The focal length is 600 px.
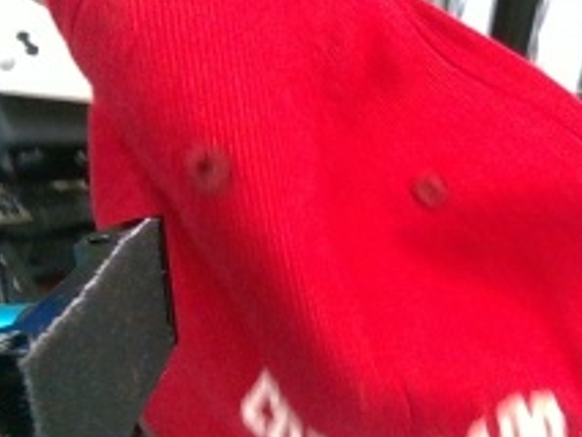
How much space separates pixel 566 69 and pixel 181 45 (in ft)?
8.057

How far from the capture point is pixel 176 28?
4.82 inches

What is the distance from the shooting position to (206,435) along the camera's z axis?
147mm

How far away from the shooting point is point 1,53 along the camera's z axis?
0.548ft

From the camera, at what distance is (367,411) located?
0.121 meters

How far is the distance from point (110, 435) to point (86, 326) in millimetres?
17

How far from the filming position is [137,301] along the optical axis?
0.091m

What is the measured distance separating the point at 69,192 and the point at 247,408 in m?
0.115

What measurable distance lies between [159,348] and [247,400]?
0.044 m

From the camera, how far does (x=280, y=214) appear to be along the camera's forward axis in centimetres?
12.2

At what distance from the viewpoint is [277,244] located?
122mm

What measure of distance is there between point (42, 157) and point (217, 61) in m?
0.093

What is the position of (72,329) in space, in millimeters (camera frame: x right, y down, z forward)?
(-26, 13, 73)

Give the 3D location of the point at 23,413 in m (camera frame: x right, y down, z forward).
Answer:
(-0.029, 0.021, 0.066)

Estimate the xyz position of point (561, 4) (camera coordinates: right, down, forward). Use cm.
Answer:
(97.3, -77.3, 205.1)

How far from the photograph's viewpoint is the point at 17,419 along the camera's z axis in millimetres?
67

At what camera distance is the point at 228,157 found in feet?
0.396

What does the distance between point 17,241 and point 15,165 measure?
0.086 ft
